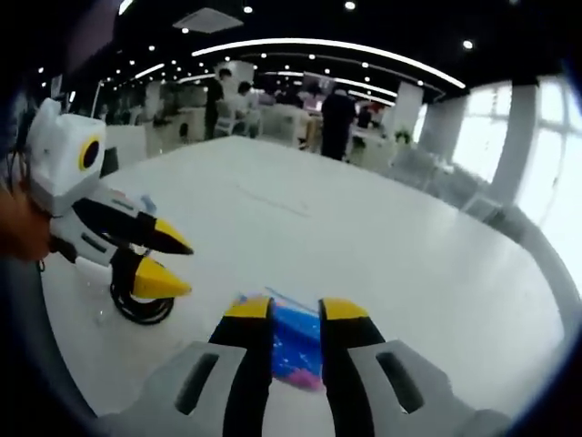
(1) The spot at pixel 451,265 is further than the packet @ 296,350 by how much? (in centimeters)
Solution: 19
(2) The spot at pixel 399,127: less than 1100cm from camera? Reply YES or NO.
Solution: YES
(3) Between the spot at pixel 312,331 and the spot at pixel 240,199, what's closest to the camera?
Solution: spot at pixel 312,331
(4) how far between the spot at pixel 152,146 and the spot at pixel 393,335
(in centimeters)
Solution: 530
